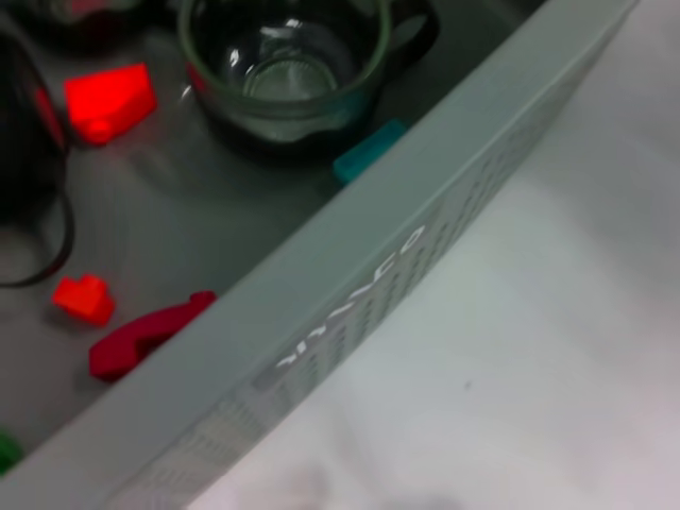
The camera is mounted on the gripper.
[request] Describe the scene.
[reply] A grey bin with a perforated side sits on a white surface, seen from above at an angle. Inside are a clear glass cup with a dark handle, other dark items, and several small bright red, teal and green objects. The image is somewhat blurry.
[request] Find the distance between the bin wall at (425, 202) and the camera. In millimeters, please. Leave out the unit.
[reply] 91
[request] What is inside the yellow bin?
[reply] The bin is grey, not yellow.
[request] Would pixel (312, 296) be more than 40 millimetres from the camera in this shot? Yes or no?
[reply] Yes.
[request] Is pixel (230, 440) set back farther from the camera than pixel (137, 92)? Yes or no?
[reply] No.
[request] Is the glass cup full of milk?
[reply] No, it looks empty.
